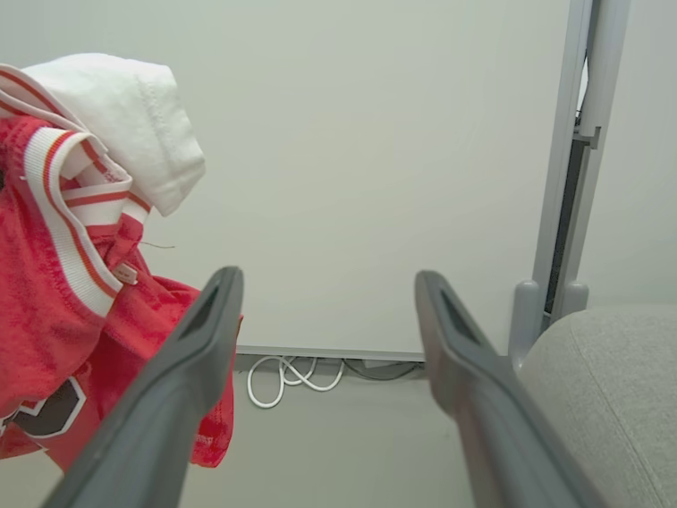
**i need the depth for the spot at pixel 18,416
A. 6.7cm
B. 20.5cm
C. 35.8cm
D. 11.7cm**
B

**How much is the distance from the spot at pixel 379,149 to the spot at pixel 416,174?
A. 7.2cm
B. 10.6cm
C. 15.5cm**
A

**Which has the larger distance to the camera, the spot at pixel 379,149 or the spot at pixel 274,273?
A. the spot at pixel 379,149
B. the spot at pixel 274,273**
B

**What's the camera depth reading for the spot at pixel 95,163?
A. 40.8cm
B. 27.6cm
C. 18.6cm
D. 12.6cm**
C

**Check which of the spot at pixel 319,292 and the spot at pixel 416,174 is farther from the camera.
A. the spot at pixel 416,174
B. the spot at pixel 319,292**
B

